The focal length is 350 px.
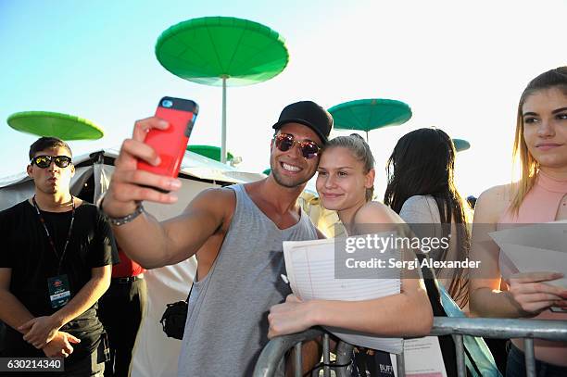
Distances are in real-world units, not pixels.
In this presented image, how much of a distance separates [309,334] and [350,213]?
0.87 meters

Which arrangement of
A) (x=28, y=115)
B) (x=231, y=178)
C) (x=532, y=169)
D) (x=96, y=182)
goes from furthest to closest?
(x=28, y=115), (x=231, y=178), (x=96, y=182), (x=532, y=169)

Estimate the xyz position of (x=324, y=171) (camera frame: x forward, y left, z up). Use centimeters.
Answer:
(204, -24, 10)

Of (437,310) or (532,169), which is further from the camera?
(532,169)

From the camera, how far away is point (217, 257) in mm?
1821

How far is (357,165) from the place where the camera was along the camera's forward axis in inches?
79.0

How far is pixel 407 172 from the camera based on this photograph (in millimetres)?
2422

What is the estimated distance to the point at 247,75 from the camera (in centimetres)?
1098

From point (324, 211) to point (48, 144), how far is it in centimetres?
647

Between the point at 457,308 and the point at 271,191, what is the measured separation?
3.87 feet

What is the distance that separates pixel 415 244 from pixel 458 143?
1878 cm

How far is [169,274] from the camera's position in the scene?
5.65 meters

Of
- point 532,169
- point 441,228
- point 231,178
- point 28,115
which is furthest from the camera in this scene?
point 28,115

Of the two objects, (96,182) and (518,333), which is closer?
(518,333)

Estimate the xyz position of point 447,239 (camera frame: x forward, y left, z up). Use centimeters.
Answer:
(221, -102, -32)

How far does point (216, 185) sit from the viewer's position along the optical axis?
607 cm

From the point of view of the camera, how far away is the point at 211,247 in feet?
6.08

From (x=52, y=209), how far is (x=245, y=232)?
7.89 ft

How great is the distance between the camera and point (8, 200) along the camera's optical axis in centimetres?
564

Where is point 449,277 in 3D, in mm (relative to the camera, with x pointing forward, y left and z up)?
(2270, -1064, -569)

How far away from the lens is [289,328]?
1.11 meters

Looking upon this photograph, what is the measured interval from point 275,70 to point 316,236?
9180 mm

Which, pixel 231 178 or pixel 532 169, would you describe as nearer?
pixel 532 169
